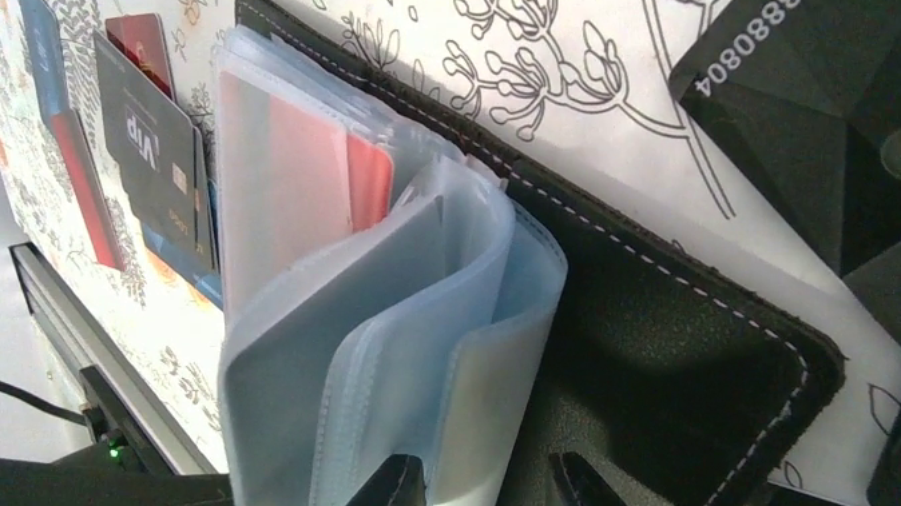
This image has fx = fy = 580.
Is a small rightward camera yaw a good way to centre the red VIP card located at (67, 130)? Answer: No
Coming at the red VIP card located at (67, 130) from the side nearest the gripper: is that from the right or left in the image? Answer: Right
